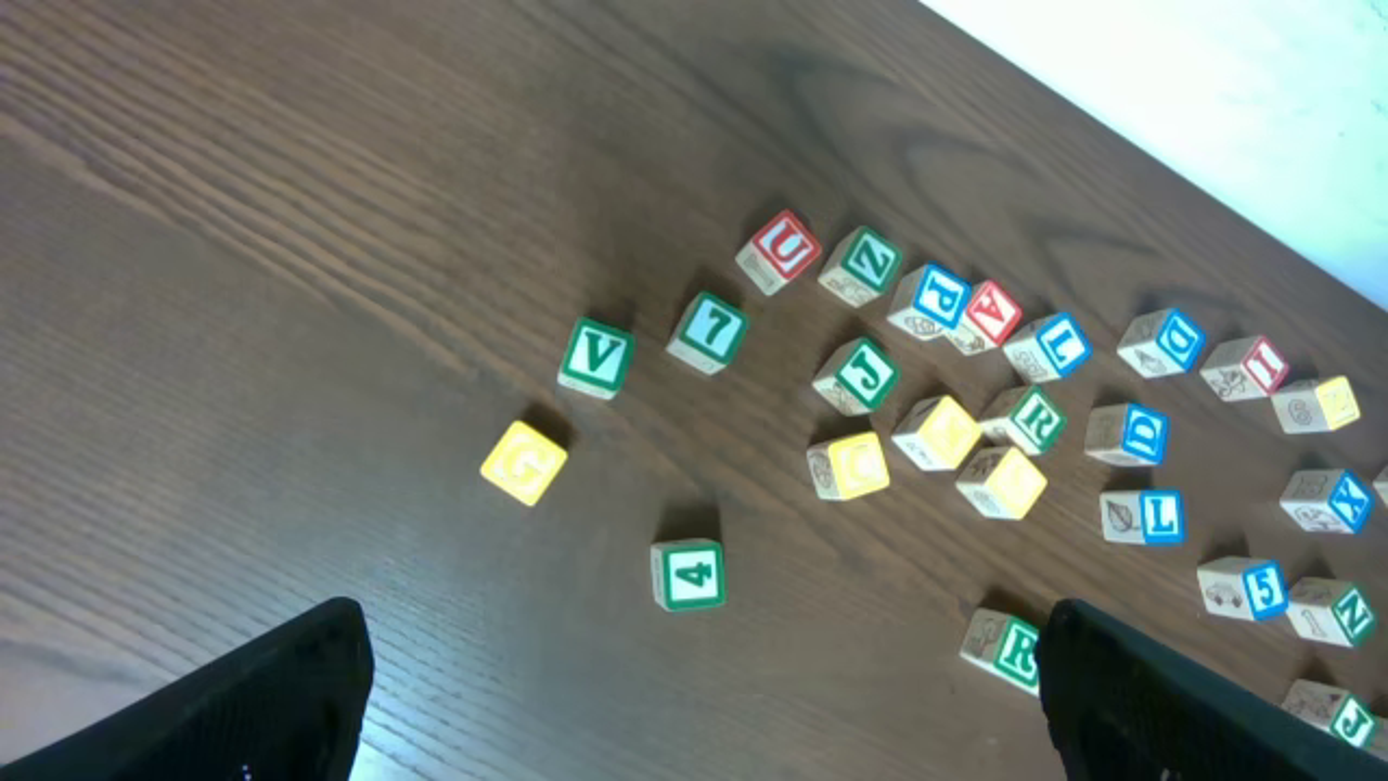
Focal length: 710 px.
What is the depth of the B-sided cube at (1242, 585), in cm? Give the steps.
Actual span ≈ 3.7 cm
Edges: (1242, 558), (1242, 619)
Span in pixels = 619 - 558 = 61 px
Depth = focal length × actual span / span in pixels = 710 × 3.7 / 61 = 43.1 cm
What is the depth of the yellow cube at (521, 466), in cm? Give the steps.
Actual span ≈ 2.9 cm
Edges: (506, 489), (541, 437)
Span in pixels = √((541 - 506)² + (489 - 437)²) = 63 px
Depth = focal length × actual span / span in pixels = 710 × 2.9 / 63 = 32.7 cm
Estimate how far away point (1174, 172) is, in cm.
49.3
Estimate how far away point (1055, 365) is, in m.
0.411
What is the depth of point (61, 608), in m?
0.306
